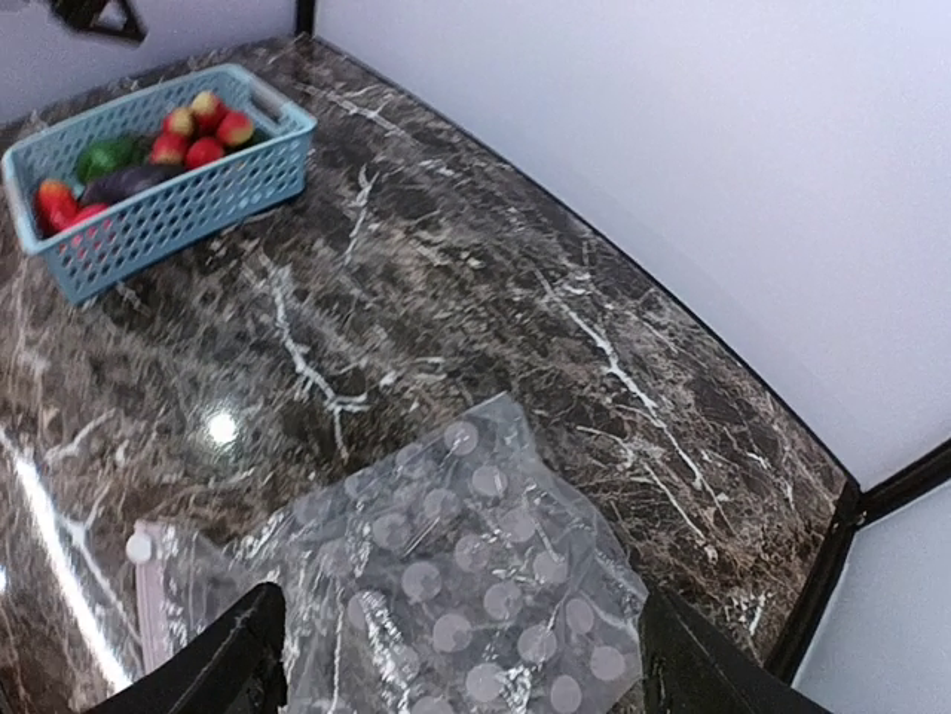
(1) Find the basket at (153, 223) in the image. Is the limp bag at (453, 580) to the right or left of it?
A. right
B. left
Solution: A. right
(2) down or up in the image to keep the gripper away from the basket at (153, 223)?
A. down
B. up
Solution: A. down
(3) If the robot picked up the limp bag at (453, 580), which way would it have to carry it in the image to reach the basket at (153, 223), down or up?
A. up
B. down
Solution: A. up
